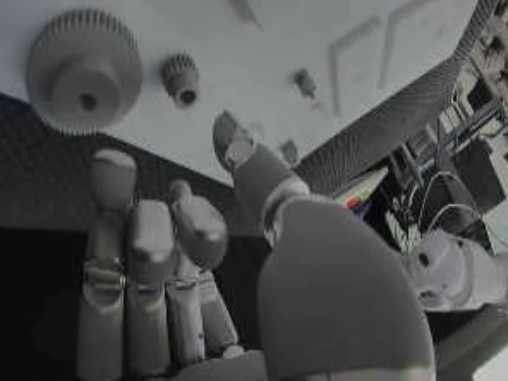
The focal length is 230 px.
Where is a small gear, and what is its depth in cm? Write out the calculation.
Location: (181, 74)
Opposite edges: (179, 54), (179, 107)
Size in the image = 107 − 54 = 53 px
Physical size ≈ 2.6 cm
Distance = focal length × physical size / size in the image = 230 × 2.6 / 53 = 11.3 cm
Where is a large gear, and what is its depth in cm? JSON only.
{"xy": [86, 71], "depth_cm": 7.8}
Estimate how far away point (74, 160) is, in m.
0.143
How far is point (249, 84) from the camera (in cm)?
16.5
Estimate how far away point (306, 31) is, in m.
0.139
